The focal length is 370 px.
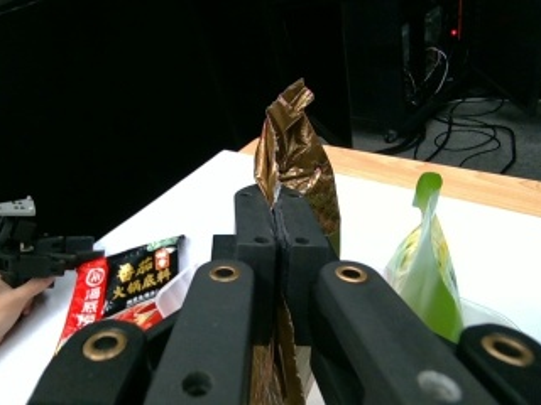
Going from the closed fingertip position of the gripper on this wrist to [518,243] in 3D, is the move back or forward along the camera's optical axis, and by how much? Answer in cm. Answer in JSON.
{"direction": "forward", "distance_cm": 25.4}

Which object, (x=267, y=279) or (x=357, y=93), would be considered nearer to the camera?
(x=267, y=279)

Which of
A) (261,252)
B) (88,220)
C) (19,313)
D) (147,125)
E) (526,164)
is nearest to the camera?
(261,252)

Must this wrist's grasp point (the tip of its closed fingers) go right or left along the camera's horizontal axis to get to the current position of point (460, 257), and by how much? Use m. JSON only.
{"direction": "right", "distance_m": 0.183}

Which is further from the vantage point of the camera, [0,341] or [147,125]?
[147,125]

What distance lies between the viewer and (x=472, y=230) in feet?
1.286

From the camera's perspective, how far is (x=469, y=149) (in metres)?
1.611

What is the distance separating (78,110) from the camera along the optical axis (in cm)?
101.6

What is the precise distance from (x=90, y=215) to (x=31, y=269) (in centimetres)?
73.5

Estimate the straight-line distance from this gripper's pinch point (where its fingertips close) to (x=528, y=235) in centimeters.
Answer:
35.6

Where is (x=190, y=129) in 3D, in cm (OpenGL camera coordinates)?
(-29.8, 27.2, -133.6)

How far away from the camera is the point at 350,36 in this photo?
5.111 feet

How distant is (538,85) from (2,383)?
1.776 m

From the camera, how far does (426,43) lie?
176.6cm

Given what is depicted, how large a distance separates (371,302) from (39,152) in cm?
111.9

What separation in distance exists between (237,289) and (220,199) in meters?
0.503

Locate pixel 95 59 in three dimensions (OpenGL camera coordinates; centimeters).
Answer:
(-51.0, 41.7, -102.2)

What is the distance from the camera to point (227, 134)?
4.885 feet

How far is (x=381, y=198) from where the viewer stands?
46.8 cm

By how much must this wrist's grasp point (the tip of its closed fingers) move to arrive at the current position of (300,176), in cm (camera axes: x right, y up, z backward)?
(1.3, 1.6, -2.5)

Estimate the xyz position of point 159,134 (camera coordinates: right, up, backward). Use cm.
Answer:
(-38.4, 23.7, -124.2)

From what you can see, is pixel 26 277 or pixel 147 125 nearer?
pixel 26 277

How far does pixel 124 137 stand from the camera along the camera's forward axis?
1.142 m

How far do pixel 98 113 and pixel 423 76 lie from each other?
4.836 feet

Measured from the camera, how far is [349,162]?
58.1 cm

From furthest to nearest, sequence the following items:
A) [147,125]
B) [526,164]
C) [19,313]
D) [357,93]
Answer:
1. [357,93]
2. [526,164]
3. [147,125]
4. [19,313]

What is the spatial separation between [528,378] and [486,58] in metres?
2.038
